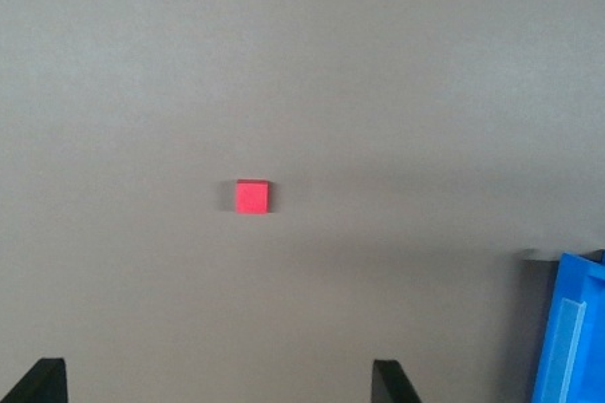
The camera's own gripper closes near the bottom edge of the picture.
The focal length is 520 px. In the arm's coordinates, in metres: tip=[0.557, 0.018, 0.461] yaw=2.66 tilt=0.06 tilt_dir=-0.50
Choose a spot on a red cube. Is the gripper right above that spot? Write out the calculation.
Red cube: at (250, 198)
Spot straight below the gripper: (267, 215)
Error right in the picture ≈ -0.018 m
Error up in the picture ≈ 0.023 m
Picture right, in the arm's axes = (cos(yaw), sin(yaw)) = (cos(2.66), sin(2.66)) = (-0.886, 0.463)
Picture up, in the arm's axes = (-sin(yaw), cos(yaw)) = (-0.463, -0.886)
Move = error right × picture right + error up × picture up = -0.018 × (-0.886, 0.463) + 0.023 × (-0.463, -0.886) = (0.005, -0.029) m
Goal = tip + move = (0.557, 0.018) + (0.005, -0.029) = (0.562, -0.011) m
Distance to move = √(0.005² + (-0.029)²) = 0.029 m
Lined up (within 0.02 m)? 0.029 ≥ 0.02, so no
